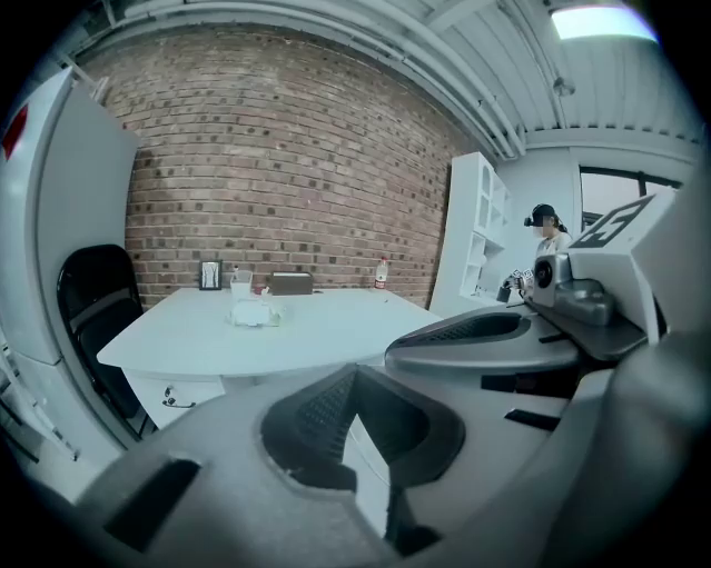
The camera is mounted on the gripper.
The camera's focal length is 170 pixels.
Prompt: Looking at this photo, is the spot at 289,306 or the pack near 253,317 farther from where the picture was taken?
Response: The spot at 289,306

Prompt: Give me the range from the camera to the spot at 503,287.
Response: 1089 mm

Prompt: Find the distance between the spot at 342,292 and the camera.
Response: 933 mm

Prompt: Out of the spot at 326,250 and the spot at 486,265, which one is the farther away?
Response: The spot at 486,265

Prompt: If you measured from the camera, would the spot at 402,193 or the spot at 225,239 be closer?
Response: The spot at 225,239

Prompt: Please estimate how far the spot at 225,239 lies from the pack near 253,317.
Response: 515 mm

